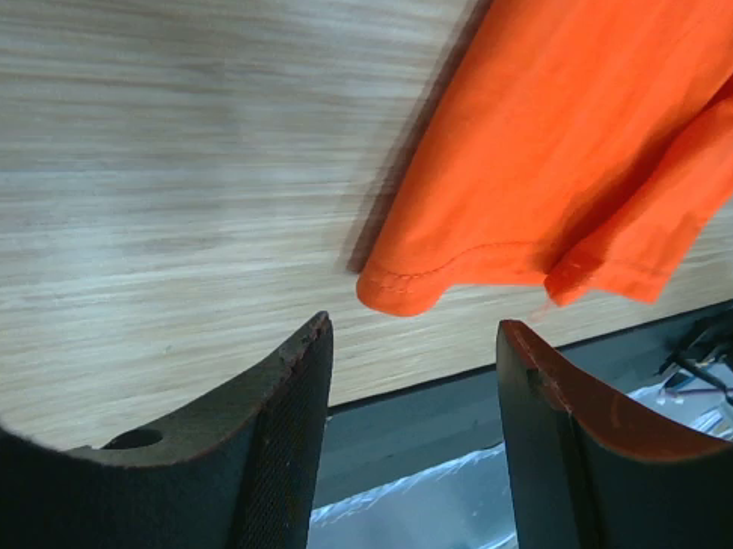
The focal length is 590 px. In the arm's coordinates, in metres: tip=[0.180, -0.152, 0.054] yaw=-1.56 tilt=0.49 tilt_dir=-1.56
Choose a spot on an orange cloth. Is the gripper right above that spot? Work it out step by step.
Orange cloth: at (665, 32)
Where the gripper would land: (342, 205)
Error right in the picture ≈ 0.110 m
Error up in the picture ≈ 0.030 m
Picture right, in the arm's axes = (cos(yaw), sin(yaw)) = (cos(-1.56), sin(-1.56)) = (0.011, -1.000)
Picture up, in the arm's axes = (-sin(yaw), cos(yaw)) = (1.000, 0.011)
Move = error right × picture right + error up × picture up = 0.110 × (0.011, -1.000) + 0.030 × (1.000, 0.011) = (0.031, -0.110) m
Target = tip + move = (0.180, -0.152) + (0.031, -0.110) = (0.211, -0.262) m
Distance to move = √(0.031² + (-0.110)²) = 0.114 m
Lined up (within 0.02 m)? 0.114 ≥ 0.02, so no
